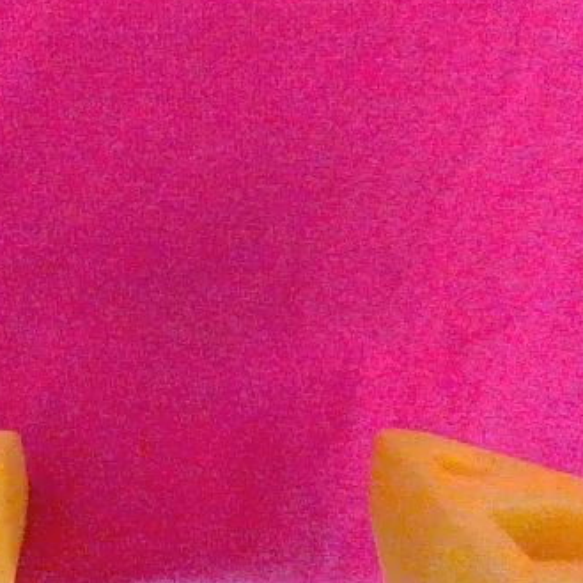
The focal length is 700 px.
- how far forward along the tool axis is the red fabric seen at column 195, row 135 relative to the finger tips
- approximately 2.6cm
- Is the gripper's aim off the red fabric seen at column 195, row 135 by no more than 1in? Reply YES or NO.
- NO
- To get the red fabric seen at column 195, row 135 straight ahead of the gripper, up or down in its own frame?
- up
